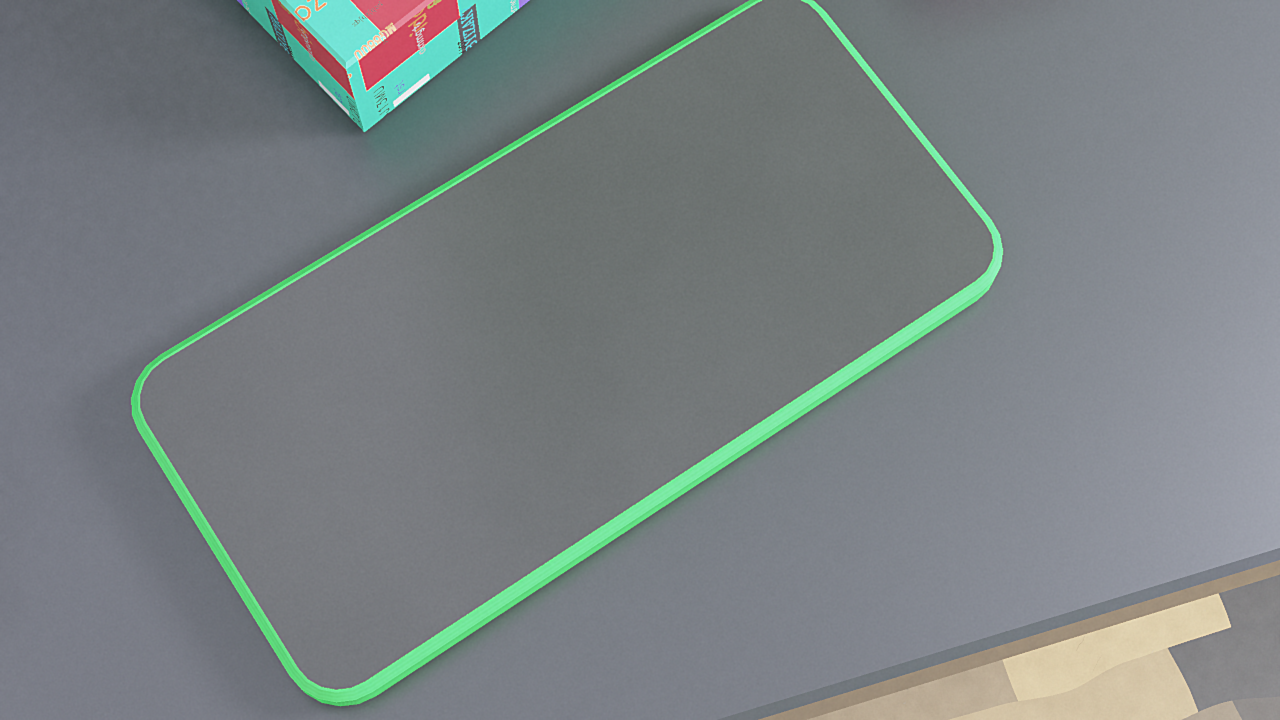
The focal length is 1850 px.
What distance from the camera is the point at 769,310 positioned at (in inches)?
14.11

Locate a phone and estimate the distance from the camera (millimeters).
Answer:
(560,343), 356 millimeters

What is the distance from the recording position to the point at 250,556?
34.1 centimetres

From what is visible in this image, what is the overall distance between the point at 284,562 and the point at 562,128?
102mm

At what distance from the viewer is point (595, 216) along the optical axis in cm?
36.4

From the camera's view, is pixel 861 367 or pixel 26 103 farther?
pixel 26 103

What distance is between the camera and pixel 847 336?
14.05 inches

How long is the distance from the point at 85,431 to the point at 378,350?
0.194 feet

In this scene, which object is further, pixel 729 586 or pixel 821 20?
pixel 821 20

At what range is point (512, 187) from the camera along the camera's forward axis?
1.201 feet

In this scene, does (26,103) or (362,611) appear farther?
(26,103)

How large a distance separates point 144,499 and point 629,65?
0.131 meters

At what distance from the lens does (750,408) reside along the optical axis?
352 mm

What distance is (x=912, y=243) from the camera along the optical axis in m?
0.363

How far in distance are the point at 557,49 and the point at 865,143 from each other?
6.8 centimetres

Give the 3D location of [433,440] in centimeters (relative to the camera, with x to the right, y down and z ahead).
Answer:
(-3.9, 1.5, 34.9)

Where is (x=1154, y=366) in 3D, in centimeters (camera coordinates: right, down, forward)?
(10.1, 0.1, 36.4)

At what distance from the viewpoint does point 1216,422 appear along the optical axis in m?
0.361
